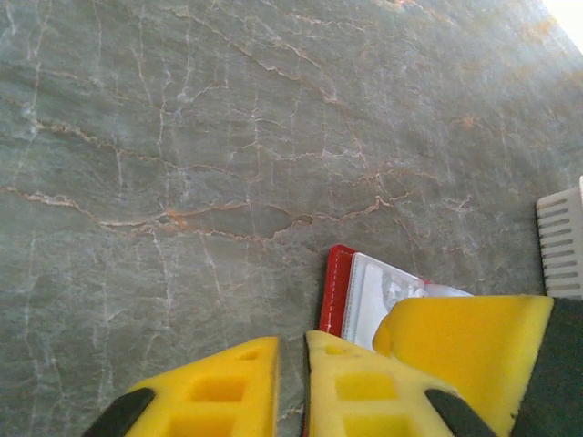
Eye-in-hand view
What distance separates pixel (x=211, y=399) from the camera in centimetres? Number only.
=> 7.4
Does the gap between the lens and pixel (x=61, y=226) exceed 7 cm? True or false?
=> True
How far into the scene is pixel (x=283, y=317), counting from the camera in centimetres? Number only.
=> 16.1
